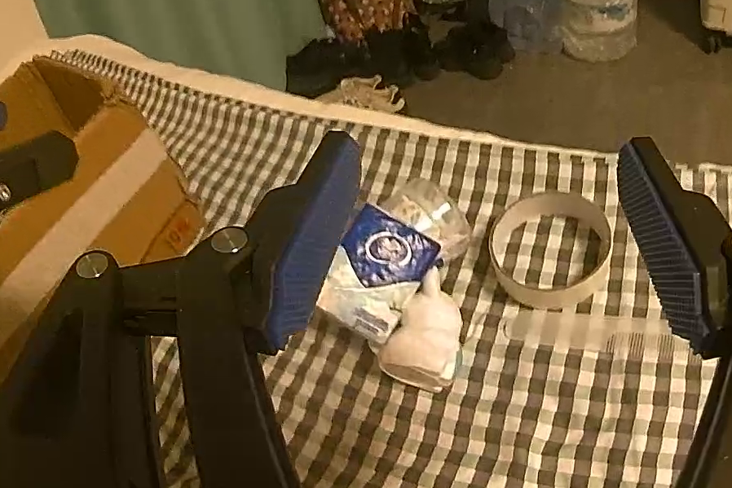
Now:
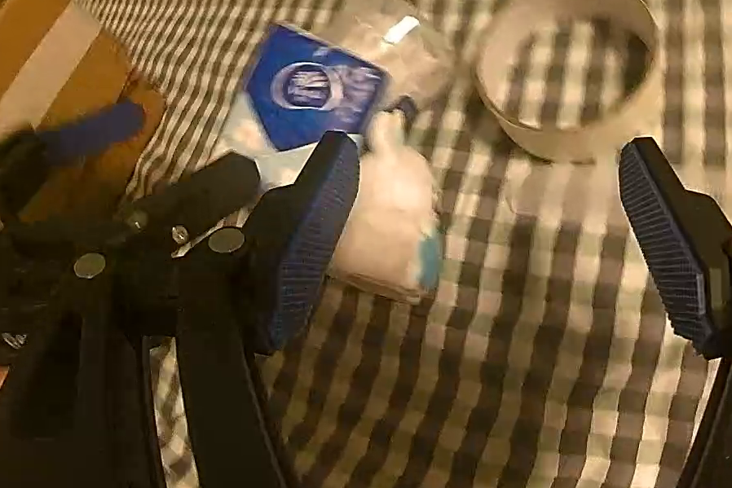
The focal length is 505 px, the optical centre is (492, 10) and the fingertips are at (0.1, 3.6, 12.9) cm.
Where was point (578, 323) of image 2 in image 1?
[548, 406]
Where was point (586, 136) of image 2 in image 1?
[557, 294]
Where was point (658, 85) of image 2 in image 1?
[607, 266]
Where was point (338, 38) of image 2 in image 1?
[392, 210]
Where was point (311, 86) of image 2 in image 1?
[392, 249]
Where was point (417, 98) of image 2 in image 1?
[445, 258]
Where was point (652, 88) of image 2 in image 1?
[603, 268]
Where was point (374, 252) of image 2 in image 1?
[426, 354]
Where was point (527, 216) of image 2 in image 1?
[517, 340]
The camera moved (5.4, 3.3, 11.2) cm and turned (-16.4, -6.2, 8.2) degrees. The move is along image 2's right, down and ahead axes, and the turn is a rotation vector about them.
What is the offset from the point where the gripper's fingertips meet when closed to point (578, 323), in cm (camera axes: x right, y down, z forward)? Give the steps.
Same point in image 1: (548, 406)
Lens distortion: too large to triangulate
Estimated depth ≈ 15.3 cm
Right of the camera ≈ 3.1 cm
Down from the camera ≈ 11.2 cm
Offset = (right, down, depth) - fingertips = (3.1, 11.2, 15.3) - (0.1, 3.6, 12.9) = (3.0, 7.6, 2.4) cm
Is that point where the fingertips would close? no
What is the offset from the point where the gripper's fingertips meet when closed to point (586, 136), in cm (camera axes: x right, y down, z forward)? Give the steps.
Same point in image 1: (557, 294)
Lens distortion: too large to triangulate
Estimated depth ≈ 19.1 cm
Right of the camera ≈ 3.7 cm
Down from the camera ≈ 4.9 cm
Offset = (right, down, depth) - fingertips = (3.7, 4.9, 19.1) - (0.1, 3.6, 12.9) = (3.6, 1.3, 6.2) cm
Is that point where the fingertips would close? no
